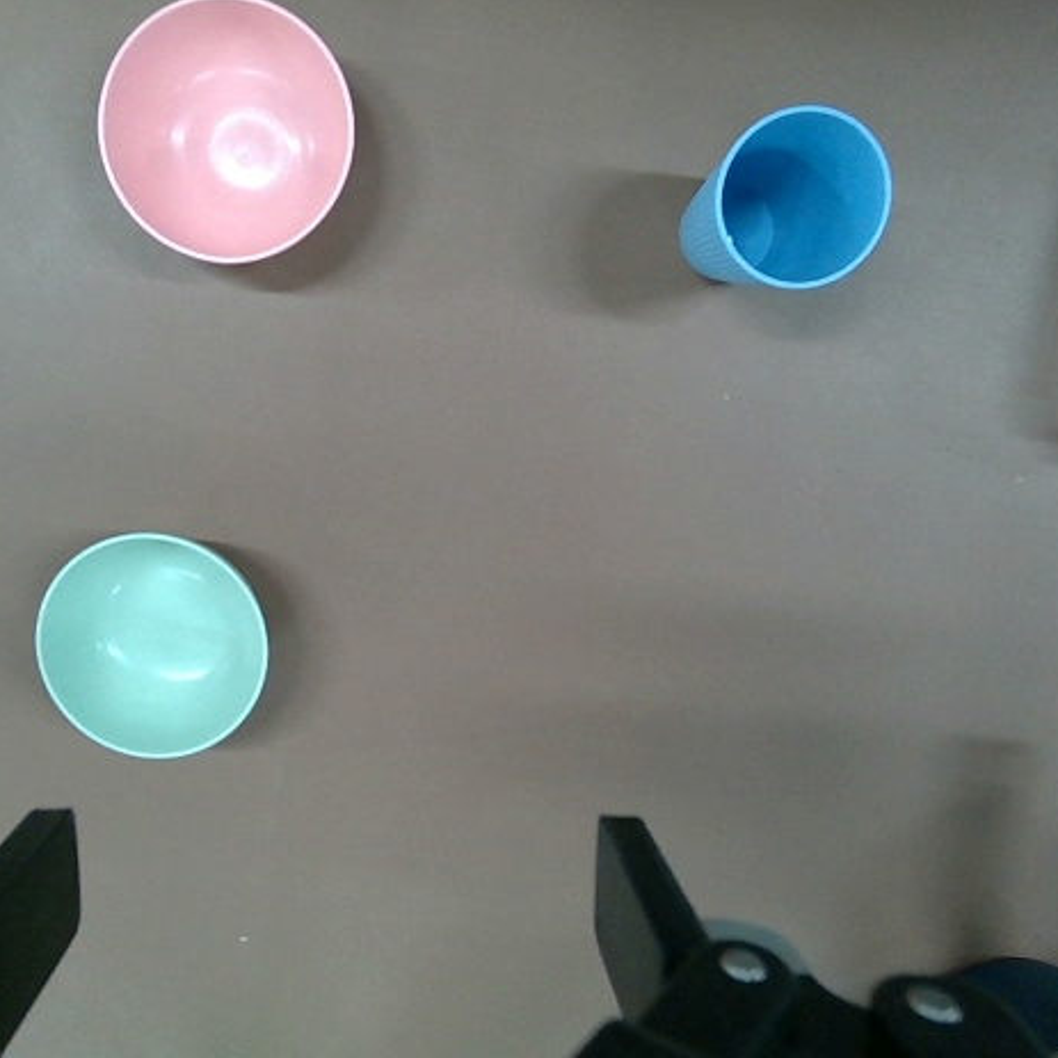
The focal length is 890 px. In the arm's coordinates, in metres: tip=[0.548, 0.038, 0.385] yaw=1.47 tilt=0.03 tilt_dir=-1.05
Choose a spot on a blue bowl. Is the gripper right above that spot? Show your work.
Blue bowl: at (151, 629)
Spot straight below the gripper: (396, 525)
Gap right in the picture ~ -0.154 m
Gap up in the picture ~ -0.064 m
Picture right, in the arm's axes = (cos(yaw), sin(yaw)) = (cos(1.47), sin(1.47)) = (0.101, 0.995)
Picture up, in the arm's axes = (-sin(yaw), cos(yaw)) = (-0.995, 0.101)
Move = gap right * picture right + gap up * picture up = -0.154 * (0.101, 0.995) + (-0.064) * (-0.995, 0.101) = (0.048, -0.160) m
Goal = tip + move = (0.548, 0.038) + (0.048, -0.160) = (0.596, -0.122) m
Length of the move = sqrt(0.048**2 + (-0.160)**2) = 0.167 m
Lined up (within 0.02 m)? 0.167 >= 0.02, so no
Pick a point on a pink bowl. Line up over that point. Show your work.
Pink bowl: at (227, 131)
Spot straight below the gripper: (396, 525)
Gap right in the picture ~ -0.093 m
Gap up in the picture ~ 0.231 m
Picture right, in the arm's axes = (cos(yaw), sin(yaw)) = (cos(1.47), sin(1.47)) = (0.101, 0.995)
Picture up, in the arm's axes = (-sin(yaw), cos(yaw)) = (-0.995, 0.101)
Move = gap right * picture right + gap up * picture up = -0.093 * (0.101, 0.995) + 0.231 * (-0.995, 0.101) = (-0.239, -0.069) m
Goal = tip + move = (0.548, 0.038) + (-0.239, -0.069) = (0.309, -0.031) m
Length of the move = sqrt((-0.239)**2 + (-0.069)**2) = 0.249 m
Lined up before the move (within 0.02 m)? 0.249 >= 0.02, so no
